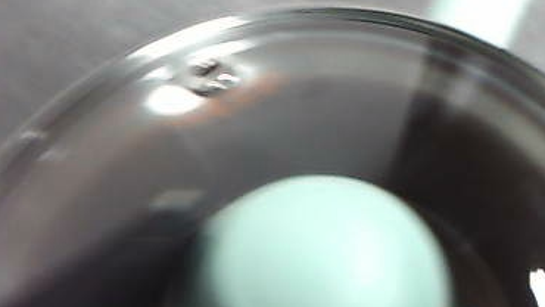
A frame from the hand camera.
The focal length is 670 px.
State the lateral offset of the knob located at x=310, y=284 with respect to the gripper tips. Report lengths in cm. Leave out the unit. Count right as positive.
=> -1.1
